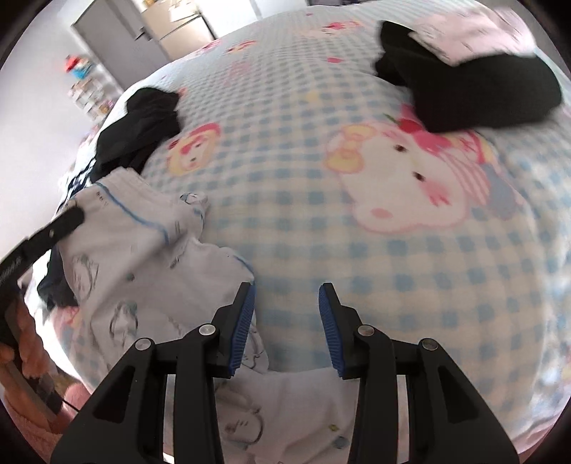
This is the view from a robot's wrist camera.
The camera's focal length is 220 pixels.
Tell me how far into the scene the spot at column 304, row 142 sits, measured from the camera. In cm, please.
It's roughly 23.3 centimeters from the lens.
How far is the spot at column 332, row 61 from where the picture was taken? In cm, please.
31.7 centimeters or so.
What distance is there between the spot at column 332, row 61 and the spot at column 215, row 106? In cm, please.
Roughly 24.4 centimeters.
